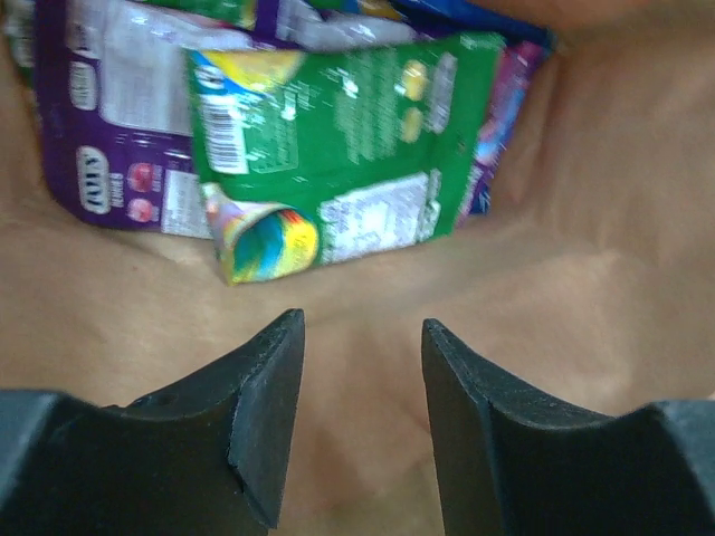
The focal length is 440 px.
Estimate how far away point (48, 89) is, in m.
0.228
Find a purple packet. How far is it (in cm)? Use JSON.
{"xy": [110, 60], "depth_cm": 21.9}
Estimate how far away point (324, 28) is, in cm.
23.8
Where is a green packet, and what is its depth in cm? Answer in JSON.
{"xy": [333, 156], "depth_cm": 24.8}
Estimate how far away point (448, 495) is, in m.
0.102
